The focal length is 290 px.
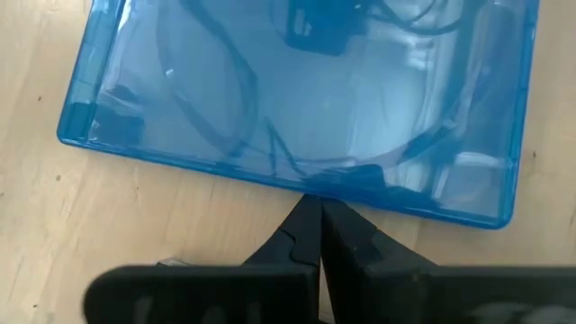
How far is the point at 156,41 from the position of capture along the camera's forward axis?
0.414 feet

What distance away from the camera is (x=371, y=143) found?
112 mm

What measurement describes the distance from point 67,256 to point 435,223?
0.460ft

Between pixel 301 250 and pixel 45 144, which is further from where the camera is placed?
pixel 45 144

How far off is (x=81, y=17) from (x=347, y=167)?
134mm

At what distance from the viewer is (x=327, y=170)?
0.366 feet

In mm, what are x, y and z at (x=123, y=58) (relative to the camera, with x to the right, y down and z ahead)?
(-71, -44, 126)

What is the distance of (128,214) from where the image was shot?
0.116 m

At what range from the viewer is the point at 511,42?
4.13 inches

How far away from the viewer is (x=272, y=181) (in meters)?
0.110

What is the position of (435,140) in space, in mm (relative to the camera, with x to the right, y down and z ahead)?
(55, -7, 109)

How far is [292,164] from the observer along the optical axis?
0.370 feet

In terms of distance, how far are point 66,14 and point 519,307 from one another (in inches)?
6.91

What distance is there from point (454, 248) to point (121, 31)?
0.533 ft

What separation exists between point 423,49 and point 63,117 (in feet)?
0.498

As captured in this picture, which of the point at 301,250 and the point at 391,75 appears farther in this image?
the point at 391,75

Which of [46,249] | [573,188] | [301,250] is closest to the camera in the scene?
[301,250]

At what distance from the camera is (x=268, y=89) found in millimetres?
119

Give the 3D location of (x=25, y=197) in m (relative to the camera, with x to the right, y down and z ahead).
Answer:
(-0.106, 0.015, 0.116)

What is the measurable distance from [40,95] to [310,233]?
132 millimetres

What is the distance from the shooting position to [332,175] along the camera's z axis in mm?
111

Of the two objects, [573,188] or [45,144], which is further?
[45,144]

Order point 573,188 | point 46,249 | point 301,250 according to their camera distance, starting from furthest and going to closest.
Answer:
point 46,249 > point 573,188 > point 301,250
